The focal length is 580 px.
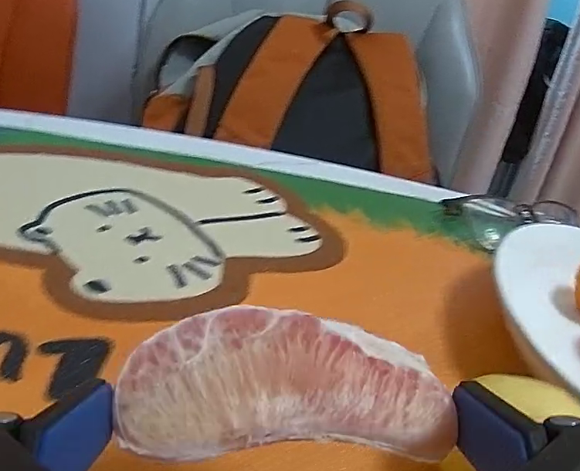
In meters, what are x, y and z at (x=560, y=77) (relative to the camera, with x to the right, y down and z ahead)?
(0.788, -0.464, 1.503)

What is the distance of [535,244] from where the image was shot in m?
0.358

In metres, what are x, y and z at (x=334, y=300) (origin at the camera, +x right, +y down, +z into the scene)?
(0.025, 0.037, 0.324)

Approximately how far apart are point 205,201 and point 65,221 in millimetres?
97

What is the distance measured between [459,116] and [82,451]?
0.708m

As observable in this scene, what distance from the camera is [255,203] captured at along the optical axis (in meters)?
0.397

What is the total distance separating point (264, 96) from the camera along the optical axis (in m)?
0.670

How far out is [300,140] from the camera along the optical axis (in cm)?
66.0

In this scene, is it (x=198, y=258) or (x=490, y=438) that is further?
(x=198, y=258)

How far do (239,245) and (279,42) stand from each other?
439 millimetres

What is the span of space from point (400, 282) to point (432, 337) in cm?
4.9

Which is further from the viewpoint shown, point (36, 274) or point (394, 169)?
point (394, 169)

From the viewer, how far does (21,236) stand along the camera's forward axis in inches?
12.29

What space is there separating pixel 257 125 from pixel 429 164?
21.4 centimetres

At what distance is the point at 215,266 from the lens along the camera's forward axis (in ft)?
1.075

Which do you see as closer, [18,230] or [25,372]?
[25,372]

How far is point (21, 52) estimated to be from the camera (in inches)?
33.20

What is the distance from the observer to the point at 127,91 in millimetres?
1017

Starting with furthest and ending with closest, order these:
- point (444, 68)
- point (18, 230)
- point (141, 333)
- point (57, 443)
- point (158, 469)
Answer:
point (444, 68)
point (18, 230)
point (141, 333)
point (158, 469)
point (57, 443)

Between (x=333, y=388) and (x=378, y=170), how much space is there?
55.2 cm

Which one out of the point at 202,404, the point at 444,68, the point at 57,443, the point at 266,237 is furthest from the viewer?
the point at 444,68

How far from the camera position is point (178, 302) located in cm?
29.5

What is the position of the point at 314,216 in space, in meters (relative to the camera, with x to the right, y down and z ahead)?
(0.017, -0.013, 0.397)
